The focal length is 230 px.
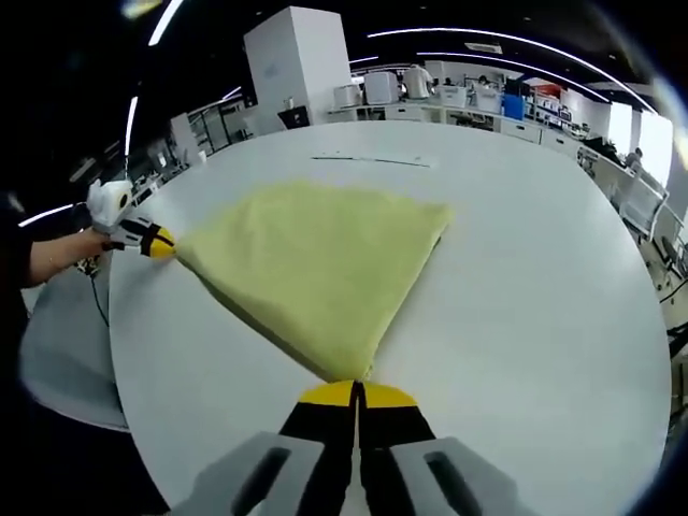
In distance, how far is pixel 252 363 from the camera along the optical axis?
14.4 centimetres

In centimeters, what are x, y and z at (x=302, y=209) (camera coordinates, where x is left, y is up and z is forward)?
(6.9, 8.9, 28.6)

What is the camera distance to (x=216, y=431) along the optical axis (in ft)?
0.347

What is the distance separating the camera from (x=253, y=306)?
0.180m

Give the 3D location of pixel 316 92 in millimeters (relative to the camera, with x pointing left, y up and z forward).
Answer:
(463, 2241, 2078)

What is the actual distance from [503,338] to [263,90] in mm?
3527

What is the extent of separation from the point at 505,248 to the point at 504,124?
2.099 meters

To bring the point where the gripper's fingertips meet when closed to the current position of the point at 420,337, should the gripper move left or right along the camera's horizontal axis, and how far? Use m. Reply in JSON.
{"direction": "right", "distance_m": 0.033}

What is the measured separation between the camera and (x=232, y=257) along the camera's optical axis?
0.775 feet

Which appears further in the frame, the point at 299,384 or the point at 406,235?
the point at 406,235

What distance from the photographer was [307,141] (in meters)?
0.695

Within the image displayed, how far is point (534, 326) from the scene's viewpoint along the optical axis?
5.04 inches

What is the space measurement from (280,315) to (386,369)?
90mm

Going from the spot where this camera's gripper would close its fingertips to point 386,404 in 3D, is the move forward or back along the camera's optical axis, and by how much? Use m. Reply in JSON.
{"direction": "back", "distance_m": 0.045}

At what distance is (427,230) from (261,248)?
0.579 ft

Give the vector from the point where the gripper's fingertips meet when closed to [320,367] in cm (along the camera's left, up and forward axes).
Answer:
(3.3, -0.3, 0.9)

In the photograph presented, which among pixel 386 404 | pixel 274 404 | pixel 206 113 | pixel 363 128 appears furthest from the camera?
pixel 206 113

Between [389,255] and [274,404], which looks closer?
[274,404]

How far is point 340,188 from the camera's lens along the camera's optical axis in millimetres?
319

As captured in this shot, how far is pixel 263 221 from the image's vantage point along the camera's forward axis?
0.278m

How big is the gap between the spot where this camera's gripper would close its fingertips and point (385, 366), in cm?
0.9

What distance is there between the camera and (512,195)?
26.5 cm

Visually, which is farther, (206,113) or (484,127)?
(206,113)

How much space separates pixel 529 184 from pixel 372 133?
515mm

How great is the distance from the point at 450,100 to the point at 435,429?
93.27 inches

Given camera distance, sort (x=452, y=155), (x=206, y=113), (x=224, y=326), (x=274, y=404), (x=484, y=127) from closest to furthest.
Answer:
(x=274, y=404) < (x=224, y=326) < (x=452, y=155) < (x=484, y=127) < (x=206, y=113)

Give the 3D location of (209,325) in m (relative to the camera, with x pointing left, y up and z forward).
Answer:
(0.133, -0.045, 0.173)
